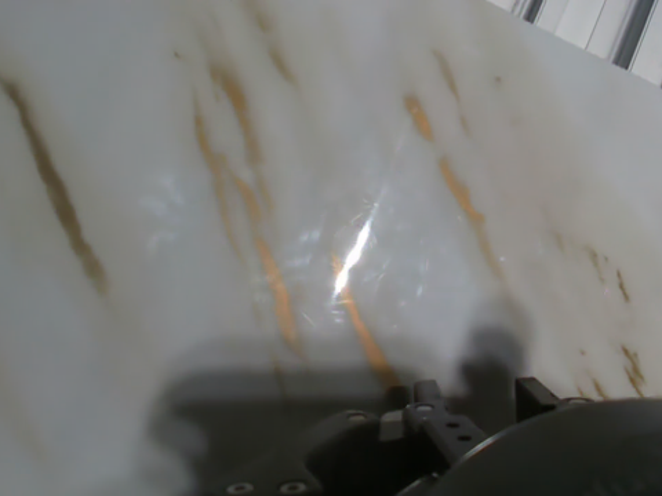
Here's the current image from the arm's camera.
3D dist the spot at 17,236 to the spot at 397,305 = 14 cm
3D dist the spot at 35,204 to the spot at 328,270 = 11 cm
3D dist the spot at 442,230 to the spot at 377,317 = 4 cm
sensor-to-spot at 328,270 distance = 24 cm
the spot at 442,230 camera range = 24 cm
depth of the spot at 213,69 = 25 cm
